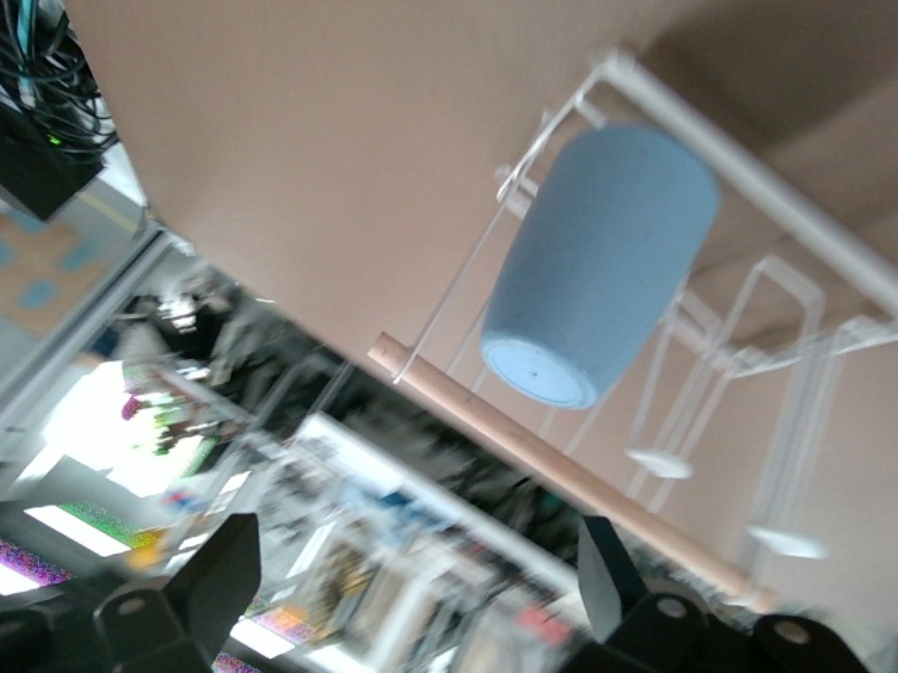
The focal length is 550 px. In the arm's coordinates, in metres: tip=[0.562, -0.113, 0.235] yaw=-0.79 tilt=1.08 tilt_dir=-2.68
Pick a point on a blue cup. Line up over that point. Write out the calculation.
Blue cup: at (601, 264)
Where the gripper would land: (538, 331)
Offset right in the image ≈ 0.009 m
Offset up in the image ≈ 0.006 m
Image right, in the arm's axes = (cos(yaw), sin(yaw)) = (cos(-0.79), sin(-0.79)) = (0.704, -0.710)
Image up, in the arm's axes = (-sin(yaw), cos(yaw)) = (0.710, 0.704)
Move = offset right × image right + offset up × image up = 0.009 × (0.704, -0.710) + 0.006 × (0.710, 0.704) = (0.011, -0.002) m
New position = tip + move = (0.562, -0.113) + (0.011, -0.002) = (0.573, -0.115) m
Distance to move = √(0.011² + (-0.002)²) = 0.011 m
Lined up before moving (within 0.02 m)? 0.011 < 0.02, so yes
